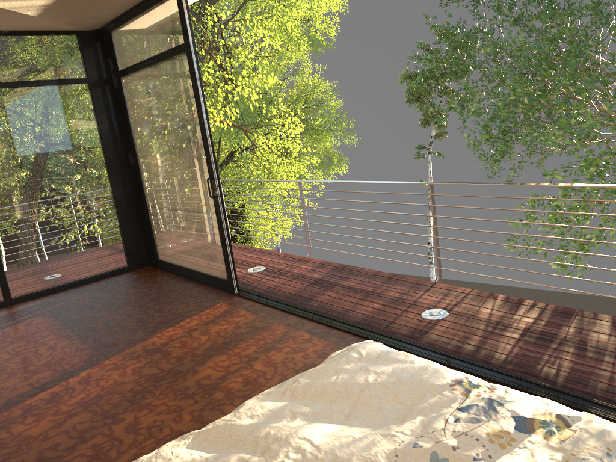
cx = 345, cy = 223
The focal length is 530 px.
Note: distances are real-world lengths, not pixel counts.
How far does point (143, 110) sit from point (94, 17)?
2.86 ft

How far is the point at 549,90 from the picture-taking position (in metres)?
6.83

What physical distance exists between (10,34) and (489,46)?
5.50 m

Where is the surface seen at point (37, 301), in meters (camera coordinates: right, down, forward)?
(-2.93, 0.74, 5.05)

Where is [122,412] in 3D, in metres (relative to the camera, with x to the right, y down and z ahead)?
(-1.16, 0.98, 2.76)

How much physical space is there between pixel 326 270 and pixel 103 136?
9.00 feet

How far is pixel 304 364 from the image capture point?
303 cm

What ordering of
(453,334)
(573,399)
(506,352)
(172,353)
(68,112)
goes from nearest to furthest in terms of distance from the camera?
(573,399), (506,352), (453,334), (172,353), (68,112)

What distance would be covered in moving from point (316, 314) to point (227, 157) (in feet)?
45.9

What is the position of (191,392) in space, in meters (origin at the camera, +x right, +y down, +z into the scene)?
(-0.83, 0.92, 2.88)

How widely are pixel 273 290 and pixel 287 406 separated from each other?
2.95 m

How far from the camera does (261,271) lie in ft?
16.5

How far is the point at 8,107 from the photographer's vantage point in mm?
4901

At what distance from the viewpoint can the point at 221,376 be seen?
3.02m

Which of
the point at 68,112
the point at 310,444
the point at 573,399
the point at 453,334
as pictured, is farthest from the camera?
the point at 68,112

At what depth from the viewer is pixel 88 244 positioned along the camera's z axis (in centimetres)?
544

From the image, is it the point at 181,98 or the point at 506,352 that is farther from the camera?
the point at 181,98

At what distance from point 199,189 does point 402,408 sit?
3.48 meters

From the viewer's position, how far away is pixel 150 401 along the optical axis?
9.30ft

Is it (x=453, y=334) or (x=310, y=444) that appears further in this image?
(x=453, y=334)

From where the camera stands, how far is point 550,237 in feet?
11.0

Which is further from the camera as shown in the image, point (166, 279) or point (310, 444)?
point (166, 279)

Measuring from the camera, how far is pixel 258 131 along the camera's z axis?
12856 millimetres
